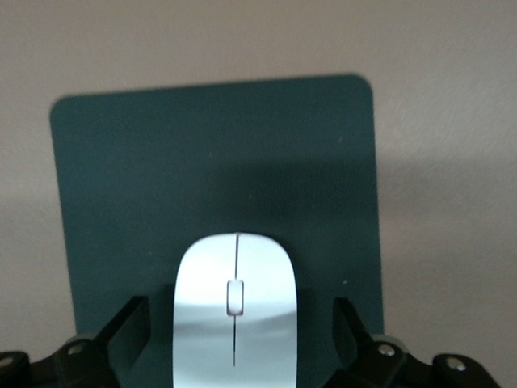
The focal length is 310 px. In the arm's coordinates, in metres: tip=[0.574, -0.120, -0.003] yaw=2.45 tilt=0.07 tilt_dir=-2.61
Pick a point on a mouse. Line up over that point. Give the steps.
Mouse: pixel (234, 311)
Where the gripper would land: (241, 315)
Error right in the image ≈ -0.001 m
Error up in the image ≈ 0.011 m
Image right, in the arm's axes = (cos(yaw), sin(yaw)) = (cos(2.45), sin(2.45)) = (-0.770, 0.638)
Image up, in the arm's axes = (-sin(yaw), cos(yaw)) = (-0.638, -0.770)
Move = error right × image right + error up × image up = -0.001 × (-0.770, 0.638) + 0.011 × (-0.638, -0.770) = (-0.006, -0.009) m
Target = tip + move = (0.574, -0.120) + (-0.006, -0.009) = (0.568, -0.129) m
Length of the move = √((-0.006)² + (-0.009)²) = 0.011 m
Already lined up (within 0.02 m)? 0.011 < 0.02, so yes
